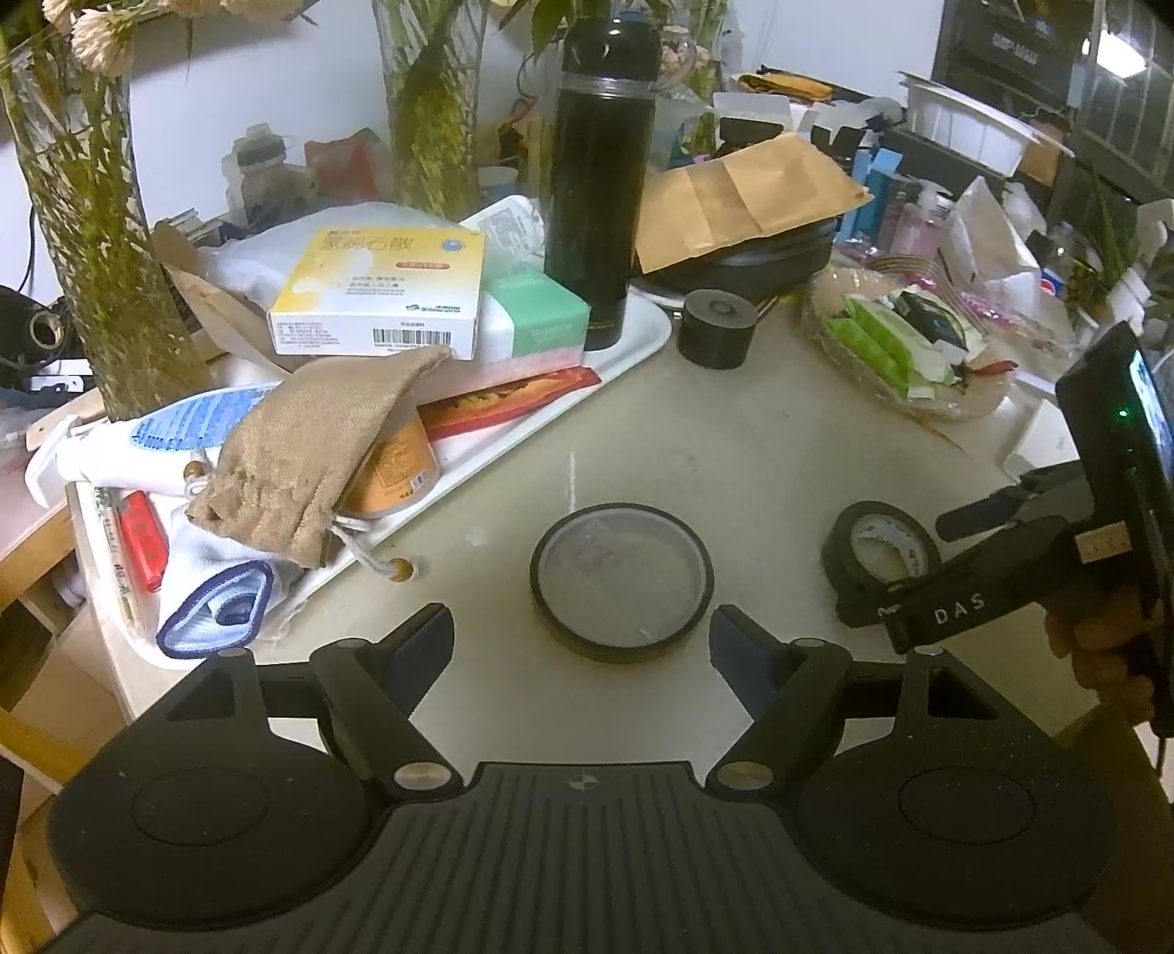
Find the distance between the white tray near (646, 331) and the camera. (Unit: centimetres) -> 41 centimetres
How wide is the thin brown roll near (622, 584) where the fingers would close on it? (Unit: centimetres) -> 9 centimetres
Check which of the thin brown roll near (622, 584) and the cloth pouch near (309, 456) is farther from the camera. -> the thin brown roll
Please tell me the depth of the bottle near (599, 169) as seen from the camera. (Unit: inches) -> 12 inches
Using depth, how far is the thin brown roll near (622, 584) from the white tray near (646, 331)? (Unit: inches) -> 9 inches
